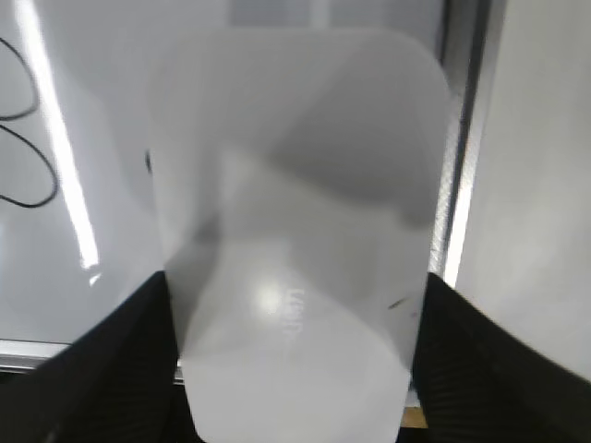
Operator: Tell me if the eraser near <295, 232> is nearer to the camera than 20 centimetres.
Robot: yes
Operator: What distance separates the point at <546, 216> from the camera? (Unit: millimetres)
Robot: 188 millimetres
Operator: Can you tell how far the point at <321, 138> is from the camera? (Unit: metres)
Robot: 0.089 metres
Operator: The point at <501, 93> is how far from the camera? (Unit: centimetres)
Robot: 16.4 centimetres
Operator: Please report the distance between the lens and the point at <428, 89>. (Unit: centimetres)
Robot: 8.6 centimetres
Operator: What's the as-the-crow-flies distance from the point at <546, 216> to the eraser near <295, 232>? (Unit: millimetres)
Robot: 138 millimetres
